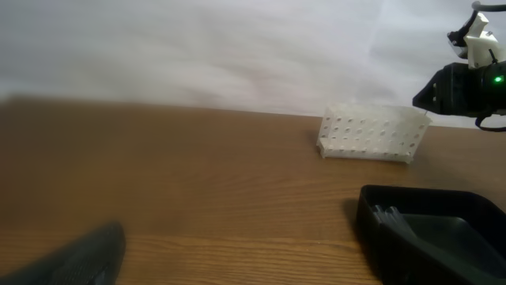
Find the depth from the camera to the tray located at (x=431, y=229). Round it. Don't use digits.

Thirty-four centimetres

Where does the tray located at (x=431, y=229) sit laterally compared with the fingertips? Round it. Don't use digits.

Right twenty-four centimetres

